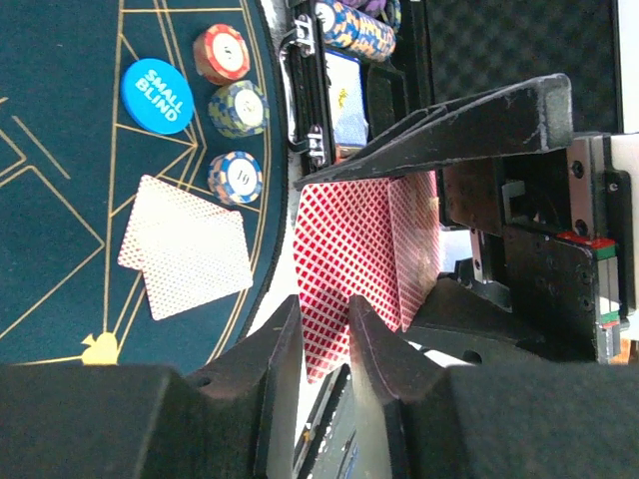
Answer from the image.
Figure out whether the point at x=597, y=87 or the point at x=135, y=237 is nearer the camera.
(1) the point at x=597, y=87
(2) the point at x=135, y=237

2

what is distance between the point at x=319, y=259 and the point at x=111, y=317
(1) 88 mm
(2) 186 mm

2

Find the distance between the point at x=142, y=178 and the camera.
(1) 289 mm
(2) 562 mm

1

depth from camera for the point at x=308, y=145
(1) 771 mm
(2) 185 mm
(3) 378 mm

3

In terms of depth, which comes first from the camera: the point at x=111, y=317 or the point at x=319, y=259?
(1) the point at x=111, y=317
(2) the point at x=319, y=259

2

